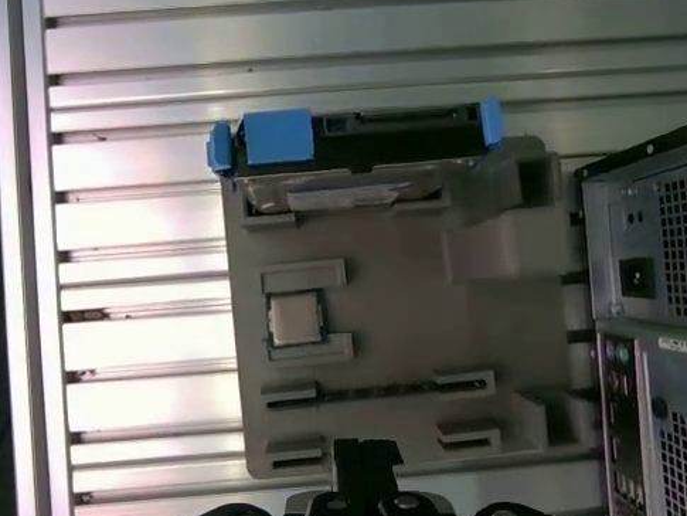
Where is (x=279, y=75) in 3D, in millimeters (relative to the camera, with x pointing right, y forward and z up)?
(-44, 380, 124)

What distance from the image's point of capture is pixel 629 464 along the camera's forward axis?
1.133ft

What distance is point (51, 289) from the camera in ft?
1.202

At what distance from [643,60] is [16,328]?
18.35 inches

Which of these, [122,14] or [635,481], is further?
[122,14]

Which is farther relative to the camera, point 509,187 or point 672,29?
point 672,29

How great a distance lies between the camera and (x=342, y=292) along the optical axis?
36.8 cm

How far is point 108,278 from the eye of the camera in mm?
370

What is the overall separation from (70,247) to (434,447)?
0.900 feet

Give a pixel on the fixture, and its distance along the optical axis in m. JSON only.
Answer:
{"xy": [400, 271], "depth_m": 0.371}

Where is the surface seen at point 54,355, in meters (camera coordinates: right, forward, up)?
(-0.191, 0.365, -0.064)

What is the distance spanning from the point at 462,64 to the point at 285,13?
127mm

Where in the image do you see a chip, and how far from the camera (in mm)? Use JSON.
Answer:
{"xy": [293, 316], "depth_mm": 358}

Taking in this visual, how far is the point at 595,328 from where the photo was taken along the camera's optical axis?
0.384 metres

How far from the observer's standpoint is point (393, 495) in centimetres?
12.0

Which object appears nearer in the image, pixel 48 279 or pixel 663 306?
pixel 663 306

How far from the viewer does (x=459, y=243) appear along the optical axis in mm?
343

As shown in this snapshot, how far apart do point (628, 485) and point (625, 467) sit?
1.1cm

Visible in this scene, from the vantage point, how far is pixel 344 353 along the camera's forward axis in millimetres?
359

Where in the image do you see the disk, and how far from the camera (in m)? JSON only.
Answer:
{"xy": [357, 131], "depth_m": 0.224}
